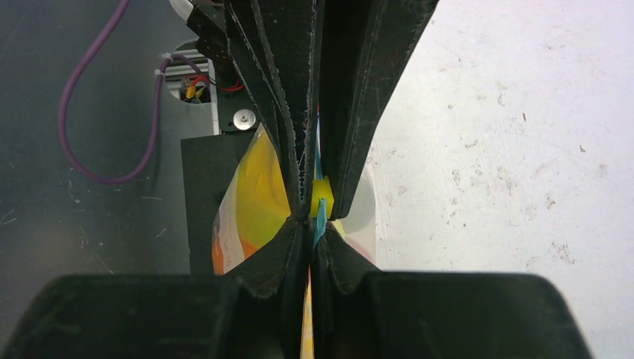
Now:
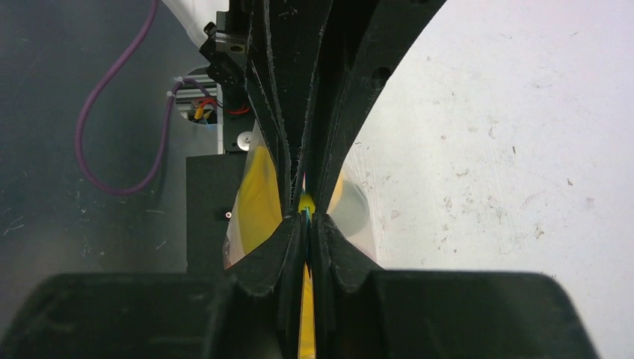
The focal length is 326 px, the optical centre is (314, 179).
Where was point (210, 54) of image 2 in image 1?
[198, 26]
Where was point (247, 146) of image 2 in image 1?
[244, 126]
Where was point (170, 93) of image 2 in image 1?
[158, 72]
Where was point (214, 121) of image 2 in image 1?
[207, 100]
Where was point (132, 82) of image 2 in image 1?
[116, 61]
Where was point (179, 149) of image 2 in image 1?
[172, 132]
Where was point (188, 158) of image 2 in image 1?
[183, 141]
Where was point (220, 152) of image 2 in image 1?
[216, 132]
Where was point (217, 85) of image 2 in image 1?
[208, 60]
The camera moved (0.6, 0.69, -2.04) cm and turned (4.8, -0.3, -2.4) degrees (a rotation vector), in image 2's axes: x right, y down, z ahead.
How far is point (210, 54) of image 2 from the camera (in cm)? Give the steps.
In image 1: (198, 26)
Lens distortion: small
Without the rotation = (198, 26) rotated by (-4.8, 0.3, 2.4) degrees = (210, 54)
Disparity in x = 210 − 210 = 0 px, too small to triangulate
Depth ≈ 36.7 cm
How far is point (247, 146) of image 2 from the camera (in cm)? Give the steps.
In image 1: (244, 126)
Lens distortion: small
Without the rotation = (244, 126) rotated by (-4.8, 0.3, 2.4) degrees = (248, 151)
Disparity in y = 151 − 146 = 5 px, too small to triangulate
Depth ≈ 45.6 cm
